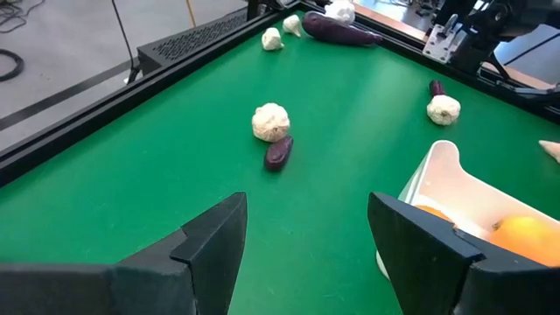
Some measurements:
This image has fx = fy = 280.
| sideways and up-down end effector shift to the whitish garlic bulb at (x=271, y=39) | 3 cm to the left and 8 cm up |
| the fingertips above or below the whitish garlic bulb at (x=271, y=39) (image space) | below |
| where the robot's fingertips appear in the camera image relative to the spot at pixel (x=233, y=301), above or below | above |
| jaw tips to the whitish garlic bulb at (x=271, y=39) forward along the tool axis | 42 cm |
